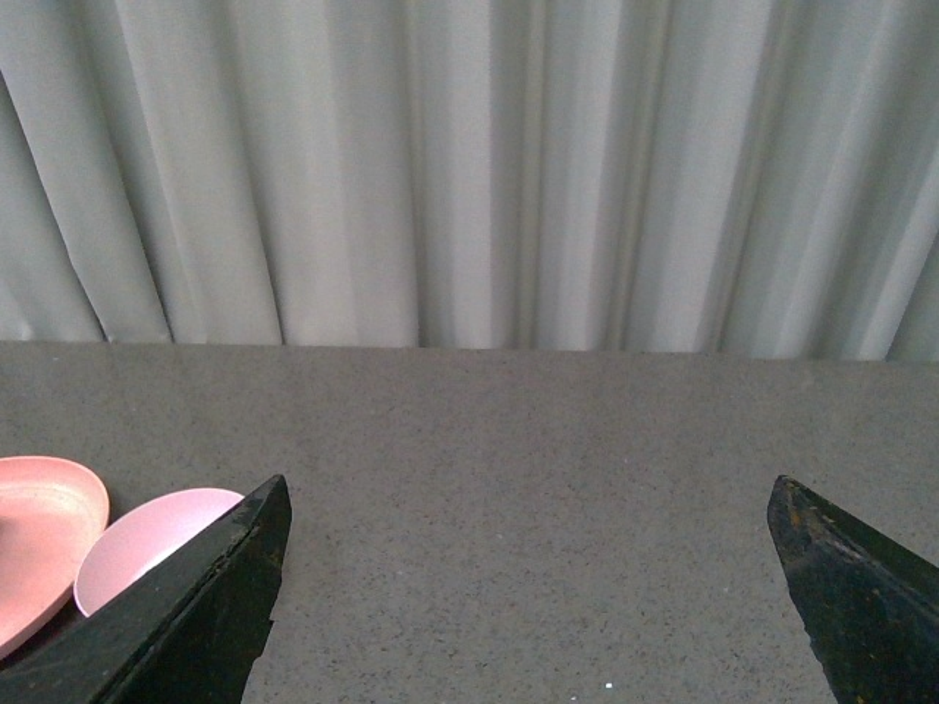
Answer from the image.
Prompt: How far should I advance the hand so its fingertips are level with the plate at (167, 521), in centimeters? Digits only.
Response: 24.6

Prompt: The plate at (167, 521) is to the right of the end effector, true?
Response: Nope.

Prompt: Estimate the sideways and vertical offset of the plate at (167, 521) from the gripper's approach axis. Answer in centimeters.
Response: left: 24.0; down: 26.0

